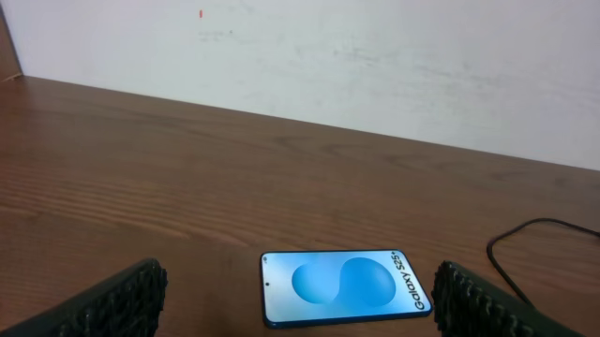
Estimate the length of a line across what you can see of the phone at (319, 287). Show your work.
Physical span ~ 15.6 cm
Endpoints: (262, 290), (419, 283)
Span in pixels = sqrt((419 - 262)**2 + (290 - 283)**2) = 157 px
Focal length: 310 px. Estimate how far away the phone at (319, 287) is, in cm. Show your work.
Depth = focal length * physical span / span in pixels = 310 * 15.6 / 157 = 30.8 cm
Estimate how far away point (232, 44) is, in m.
0.544
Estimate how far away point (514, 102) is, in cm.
57.9
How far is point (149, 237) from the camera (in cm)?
30.6
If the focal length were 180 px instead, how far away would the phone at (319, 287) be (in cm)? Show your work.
Depth = focal length * physical span / span in pixels = 180 * 15.6 / 157 = 17.9 cm
